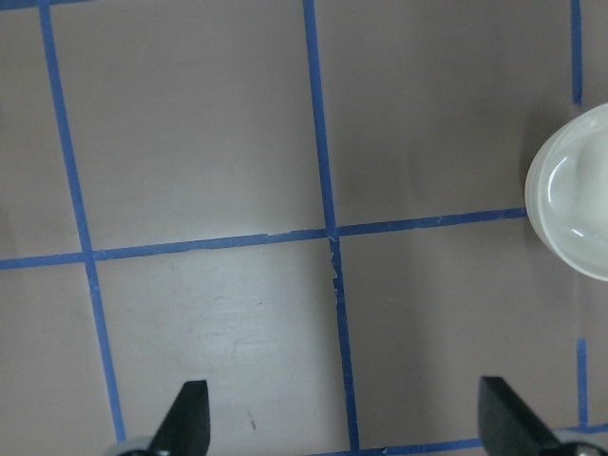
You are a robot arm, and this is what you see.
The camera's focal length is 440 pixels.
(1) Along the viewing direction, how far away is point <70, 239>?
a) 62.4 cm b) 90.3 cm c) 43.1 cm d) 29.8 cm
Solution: c
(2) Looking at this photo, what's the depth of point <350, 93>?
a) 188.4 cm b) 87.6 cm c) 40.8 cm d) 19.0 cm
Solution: c
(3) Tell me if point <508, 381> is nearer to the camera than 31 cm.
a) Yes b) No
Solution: b
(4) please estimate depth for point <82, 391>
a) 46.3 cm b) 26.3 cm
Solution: a
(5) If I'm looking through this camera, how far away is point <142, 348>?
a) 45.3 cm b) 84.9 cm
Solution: a
